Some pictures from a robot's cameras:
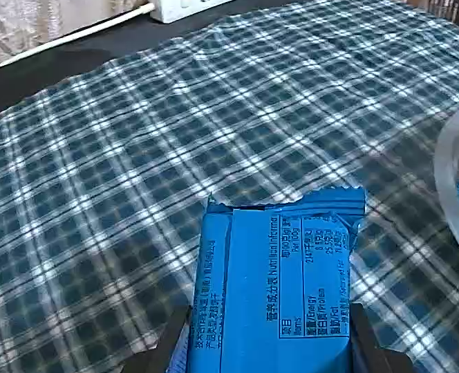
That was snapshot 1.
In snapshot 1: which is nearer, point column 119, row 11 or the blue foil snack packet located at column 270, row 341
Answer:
the blue foil snack packet located at column 270, row 341
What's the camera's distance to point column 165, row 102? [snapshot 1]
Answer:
35.1cm
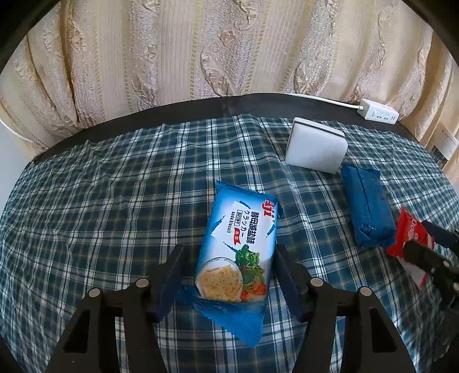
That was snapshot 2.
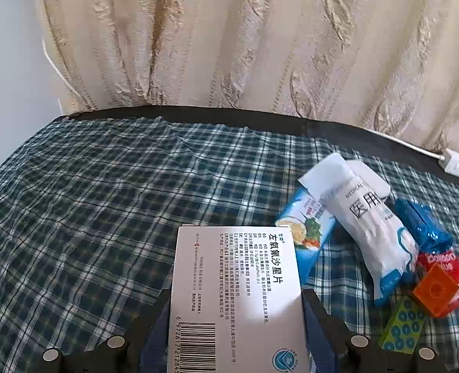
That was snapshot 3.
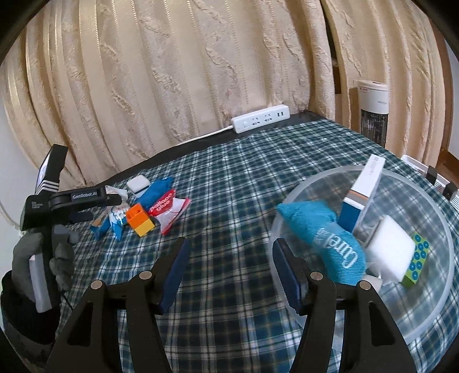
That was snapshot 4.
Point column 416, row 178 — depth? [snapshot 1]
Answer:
26.4cm
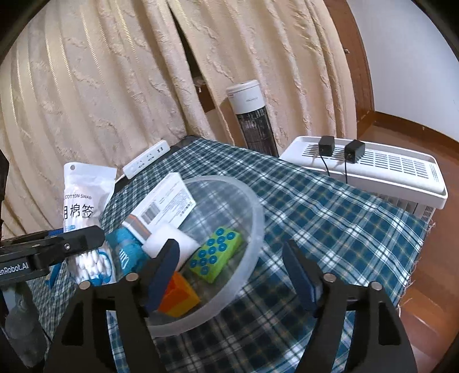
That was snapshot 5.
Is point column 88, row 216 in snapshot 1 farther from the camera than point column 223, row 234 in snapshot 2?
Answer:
yes
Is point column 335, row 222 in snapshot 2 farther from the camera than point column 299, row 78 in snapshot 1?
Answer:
no
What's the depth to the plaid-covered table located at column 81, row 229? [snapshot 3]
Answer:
21.3cm
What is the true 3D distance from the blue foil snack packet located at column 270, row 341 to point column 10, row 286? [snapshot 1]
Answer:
19.9cm
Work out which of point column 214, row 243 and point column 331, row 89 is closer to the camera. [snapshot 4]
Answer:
point column 214, row 243
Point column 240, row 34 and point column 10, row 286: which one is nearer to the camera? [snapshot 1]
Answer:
point column 10, row 286
